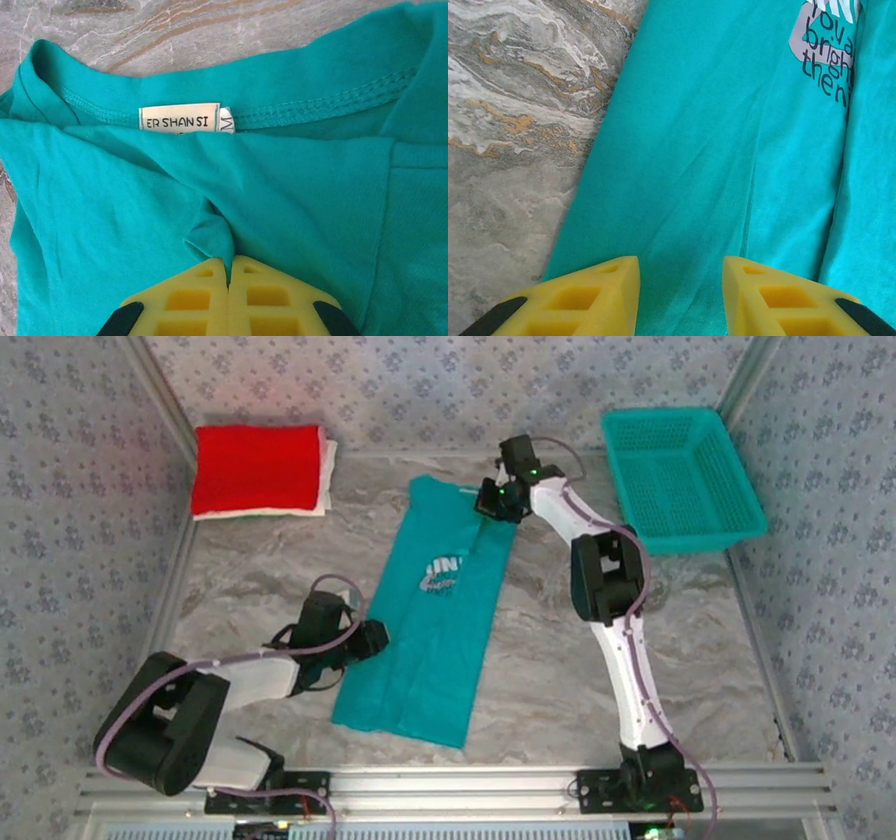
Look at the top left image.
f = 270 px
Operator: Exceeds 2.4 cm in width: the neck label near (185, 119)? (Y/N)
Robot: N
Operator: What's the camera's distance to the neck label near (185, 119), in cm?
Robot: 10.4 cm
